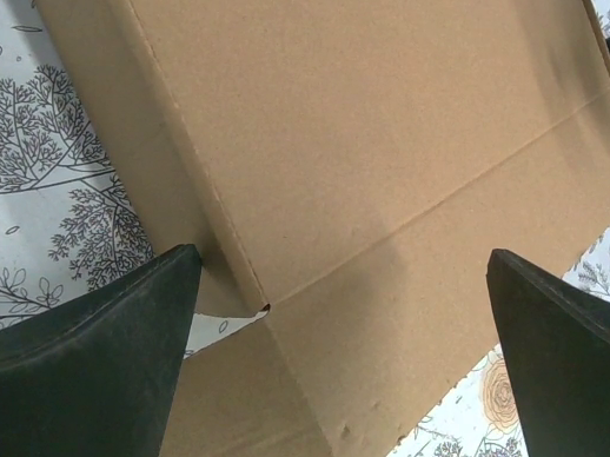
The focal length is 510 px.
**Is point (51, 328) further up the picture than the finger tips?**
no

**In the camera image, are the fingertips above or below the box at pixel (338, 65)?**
below

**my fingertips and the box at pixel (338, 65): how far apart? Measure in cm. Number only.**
6.7

